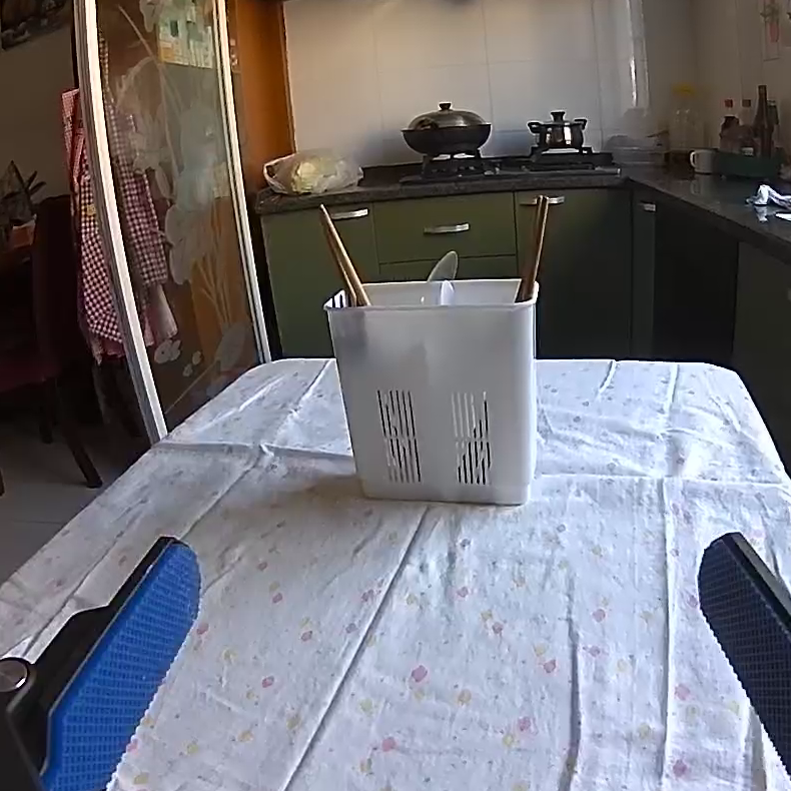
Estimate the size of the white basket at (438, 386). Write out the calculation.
Physical span ≈ 13.6 cm
Edges: (342, 391), (535, 391)
Apparent span = 535 - 342 = 193 px
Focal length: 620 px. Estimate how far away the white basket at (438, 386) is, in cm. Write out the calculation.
Depth = focal length * physical span / apparent span = 620 * 13.6 / 193 = 43.7 cm
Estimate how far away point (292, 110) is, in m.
2.367
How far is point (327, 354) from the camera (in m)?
2.211
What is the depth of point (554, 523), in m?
0.429
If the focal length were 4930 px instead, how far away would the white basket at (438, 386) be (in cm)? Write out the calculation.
Depth = focal length * physical span / apparent span = 4930 * 13.6 / 193 = 347.4 cm
